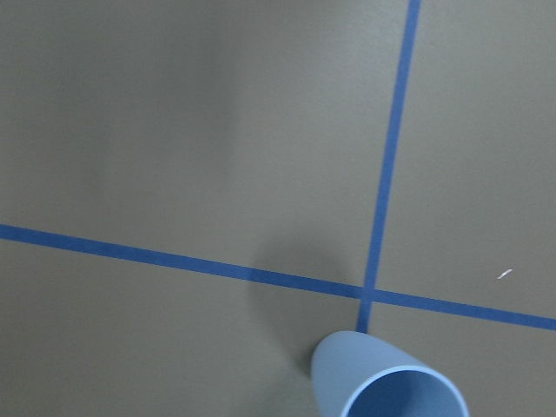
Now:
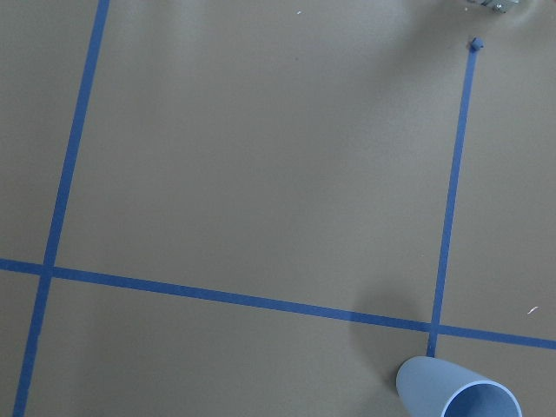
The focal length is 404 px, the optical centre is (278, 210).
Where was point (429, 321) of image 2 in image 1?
[360, 283]
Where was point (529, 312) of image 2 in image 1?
[500, 276]
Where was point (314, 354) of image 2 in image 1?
[196, 324]
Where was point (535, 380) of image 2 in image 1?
[505, 367]
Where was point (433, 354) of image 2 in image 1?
[366, 329]
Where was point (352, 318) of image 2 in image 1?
[251, 277]
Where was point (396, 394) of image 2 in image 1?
[309, 381]
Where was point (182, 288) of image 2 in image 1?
[1, 228]
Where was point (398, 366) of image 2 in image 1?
[315, 342]
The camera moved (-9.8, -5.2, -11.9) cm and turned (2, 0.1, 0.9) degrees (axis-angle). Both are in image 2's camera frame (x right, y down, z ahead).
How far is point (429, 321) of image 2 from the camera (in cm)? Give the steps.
Match in image 1: (360, 283)
Lens distortion: small
Without the rotation = (360, 283) rotated by (-2, -0.1, -0.9) degrees = (361, 296)
Parallax in x = 361 - 429 = -68 px
Pixels from centre = 361 - 278 = 83 px
Depth = (focal length * move right - pixels from centre * move ahead) / parallax = (404 * (-9.8) - 83 * (-11.9)) / (-68) = (-3959.2 - (-987.7)) / (-68) = -2971.5 / (-68) = 43.7 cm
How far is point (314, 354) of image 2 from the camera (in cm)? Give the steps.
Match in image 1: (196, 324)
Lens distortion: small
Without the rotation = (196, 324) rotated by (-2, -0.1, -0.9) degrees = (196, 341)
Parallax in x = 196 - 314 = -118 px
Pixels from centre = 196 - 278 = -82 px
Depth = (focal length * move right - pixels from centre * move ahead) / parallax = (404 * (-9.8) - (-82) * (-11.9)) / (-118) = (-3959.2 - 975.8) / (-118) = -4935 / (-118) = 41.8 cm
